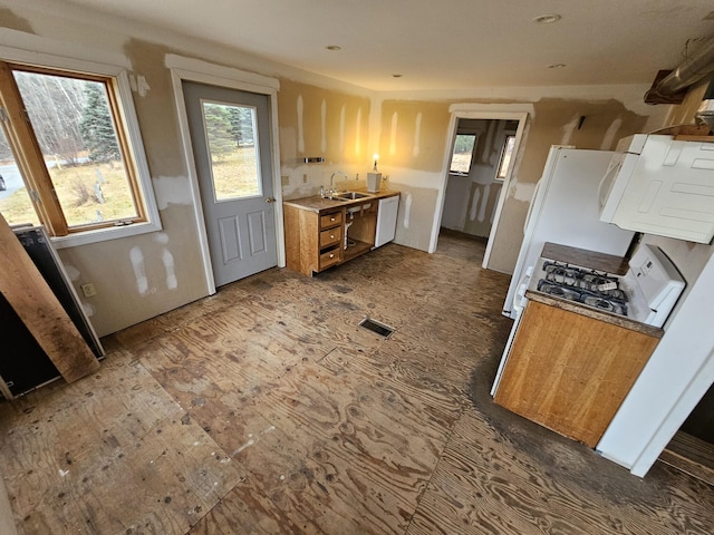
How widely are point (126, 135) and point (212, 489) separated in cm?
252

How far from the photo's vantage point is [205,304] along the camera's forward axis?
2.93m

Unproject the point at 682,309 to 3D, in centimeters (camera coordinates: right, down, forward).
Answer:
(153, 20, 133)

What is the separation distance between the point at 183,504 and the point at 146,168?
2.34 metres

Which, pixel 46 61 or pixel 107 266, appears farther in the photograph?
pixel 107 266

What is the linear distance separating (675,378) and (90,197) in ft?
12.7

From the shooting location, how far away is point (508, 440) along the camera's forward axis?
174 centimetres

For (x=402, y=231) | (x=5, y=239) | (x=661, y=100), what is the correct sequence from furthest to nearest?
(x=402, y=231)
(x=661, y=100)
(x=5, y=239)

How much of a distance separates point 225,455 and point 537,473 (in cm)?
174

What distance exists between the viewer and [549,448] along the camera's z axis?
5.58 feet

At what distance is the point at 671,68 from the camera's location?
7.59 ft

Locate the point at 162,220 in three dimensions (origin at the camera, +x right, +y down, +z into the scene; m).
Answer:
(-1.75, -0.43, 2.53)

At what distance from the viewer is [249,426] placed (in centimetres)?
173

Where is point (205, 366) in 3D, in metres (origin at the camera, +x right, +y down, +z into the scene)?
(-1.16, 0.76, 2.16)

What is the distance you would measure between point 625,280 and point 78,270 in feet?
13.0

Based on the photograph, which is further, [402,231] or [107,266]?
[402,231]

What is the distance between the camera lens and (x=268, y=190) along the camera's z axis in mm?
3383

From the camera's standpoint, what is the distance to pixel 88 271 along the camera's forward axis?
2201 mm

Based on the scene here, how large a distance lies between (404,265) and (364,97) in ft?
8.53

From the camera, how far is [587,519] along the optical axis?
1.38 m

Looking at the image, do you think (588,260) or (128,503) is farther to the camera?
(588,260)

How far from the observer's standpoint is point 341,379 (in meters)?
2.10

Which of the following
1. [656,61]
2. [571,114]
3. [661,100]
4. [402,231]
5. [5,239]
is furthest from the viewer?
[402,231]
